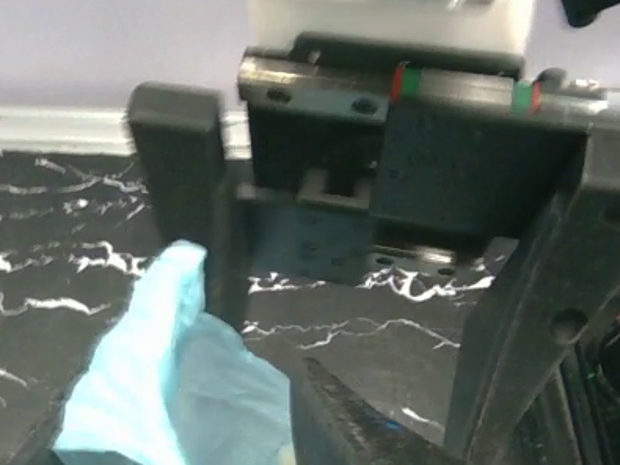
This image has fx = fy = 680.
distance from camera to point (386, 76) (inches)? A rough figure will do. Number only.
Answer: 6
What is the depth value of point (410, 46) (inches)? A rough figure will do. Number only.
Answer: 6
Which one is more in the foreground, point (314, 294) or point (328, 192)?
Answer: point (328, 192)
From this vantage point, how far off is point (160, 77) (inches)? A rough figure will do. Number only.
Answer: 25
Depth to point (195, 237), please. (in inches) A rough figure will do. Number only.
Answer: 7
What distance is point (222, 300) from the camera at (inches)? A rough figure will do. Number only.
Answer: 7
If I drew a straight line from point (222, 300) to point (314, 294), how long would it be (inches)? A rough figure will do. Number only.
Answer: 14
